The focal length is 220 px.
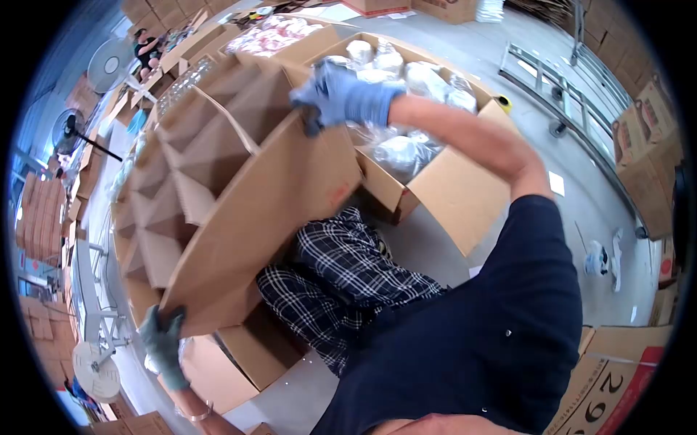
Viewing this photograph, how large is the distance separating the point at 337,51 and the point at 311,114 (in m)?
0.728

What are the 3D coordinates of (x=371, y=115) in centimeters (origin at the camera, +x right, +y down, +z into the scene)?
(2.6, -11.8, 24.0)

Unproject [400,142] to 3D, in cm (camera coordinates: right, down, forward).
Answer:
(14.1, -20.3, 57.6)

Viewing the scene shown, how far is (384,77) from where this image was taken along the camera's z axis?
0.713 metres

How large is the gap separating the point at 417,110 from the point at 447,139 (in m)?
0.050

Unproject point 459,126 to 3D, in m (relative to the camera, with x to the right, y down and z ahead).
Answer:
(0.128, -0.105, 0.221)

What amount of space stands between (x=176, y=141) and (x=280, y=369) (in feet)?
2.329

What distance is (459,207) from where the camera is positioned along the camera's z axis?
23.26 inches

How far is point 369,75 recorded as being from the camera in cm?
71.0

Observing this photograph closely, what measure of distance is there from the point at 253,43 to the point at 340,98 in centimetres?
132.1

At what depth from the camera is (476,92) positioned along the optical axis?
60.9 cm

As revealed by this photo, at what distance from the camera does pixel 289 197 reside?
15.13 inches

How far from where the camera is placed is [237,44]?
3.210 ft

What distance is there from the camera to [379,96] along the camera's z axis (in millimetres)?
228

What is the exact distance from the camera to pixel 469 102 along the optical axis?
0.602 m

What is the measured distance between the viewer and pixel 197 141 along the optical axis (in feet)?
1.131

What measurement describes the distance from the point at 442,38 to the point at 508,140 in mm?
1927

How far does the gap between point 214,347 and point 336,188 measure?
0.568m
